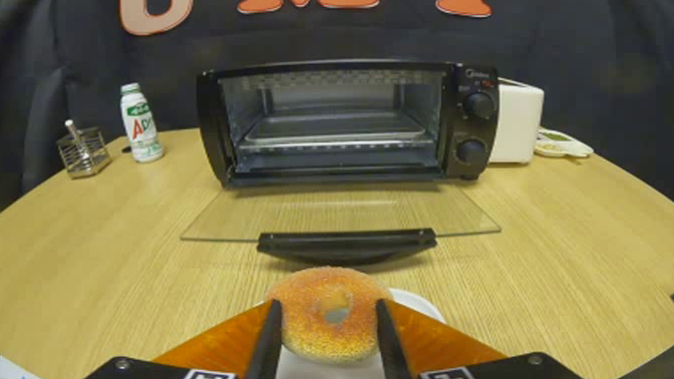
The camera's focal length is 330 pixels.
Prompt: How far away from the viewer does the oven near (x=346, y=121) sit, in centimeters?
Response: 48.8 cm.

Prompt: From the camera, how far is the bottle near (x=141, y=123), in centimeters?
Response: Maybe 54.2 cm.

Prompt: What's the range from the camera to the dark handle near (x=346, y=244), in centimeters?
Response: That's 26.2 cm.

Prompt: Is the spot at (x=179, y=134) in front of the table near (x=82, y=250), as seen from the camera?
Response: no

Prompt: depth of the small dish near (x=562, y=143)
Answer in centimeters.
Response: Roughly 54.2 cm.

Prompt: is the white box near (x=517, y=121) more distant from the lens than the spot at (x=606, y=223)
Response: yes

